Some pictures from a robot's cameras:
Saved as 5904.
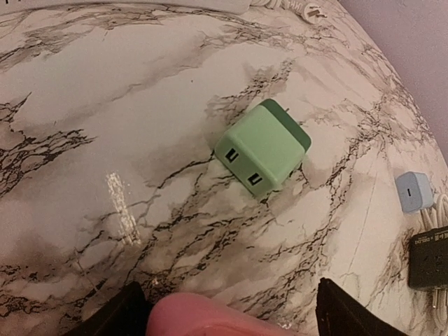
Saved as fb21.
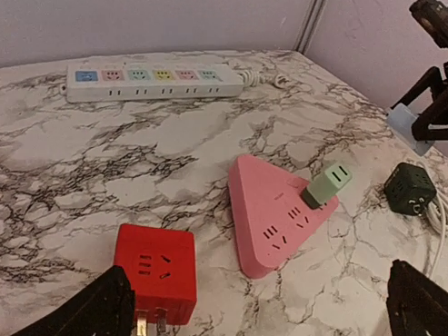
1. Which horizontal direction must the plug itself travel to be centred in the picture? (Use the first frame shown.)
Left
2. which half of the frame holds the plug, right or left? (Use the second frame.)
Right
